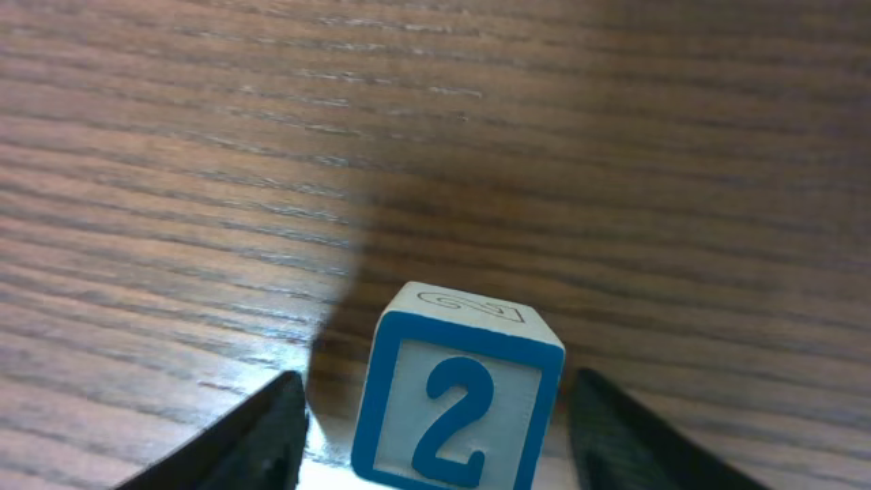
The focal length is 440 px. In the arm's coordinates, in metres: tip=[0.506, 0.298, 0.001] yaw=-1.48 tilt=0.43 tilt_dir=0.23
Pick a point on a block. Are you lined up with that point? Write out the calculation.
Block: pixel (467, 355)
Where the gripper would land: (430, 405)
Gap right in the image ≈ 0.008 m
Gap up in the image ≈ 0.017 m
Image right, in the arm's axes = (cos(yaw), sin(yaw)) = (cos(-1.48), sin(-1.48)) = (0.091, -0.996)
Image up, in the arm's axes = (-sin(yaw), cos(yaw)) = (0.996, 0.091)
Move = gap right * image right + gap up * image up = 0.008 * (0.091, -0.996) + 0.017 * (0.996, 0.091) = (0.018, -0.006) m
Goal = tip + move = (0.506, 0.298) + (0.018, -0.006) = (0.524, 0.292) m
Length of the move = sqrt(0.018^2 + (-0.006)^2) = 0.019 m
Lined up (within 0.02 m)? 0.019 < 0.02, so yes
